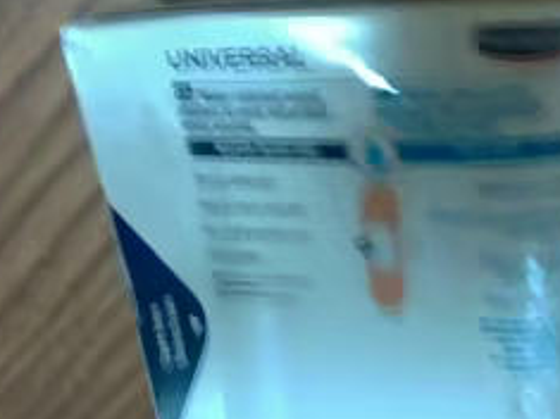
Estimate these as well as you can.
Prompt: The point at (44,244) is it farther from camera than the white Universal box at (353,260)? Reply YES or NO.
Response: YES

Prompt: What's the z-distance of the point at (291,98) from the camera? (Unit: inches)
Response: 4.7

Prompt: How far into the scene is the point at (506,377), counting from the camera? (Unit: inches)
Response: 5.1

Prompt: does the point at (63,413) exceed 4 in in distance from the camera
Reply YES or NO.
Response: YES

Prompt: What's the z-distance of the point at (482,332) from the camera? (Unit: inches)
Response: 5.0

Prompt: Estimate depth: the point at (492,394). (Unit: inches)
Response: 5.2

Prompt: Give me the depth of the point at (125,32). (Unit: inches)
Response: 4.8

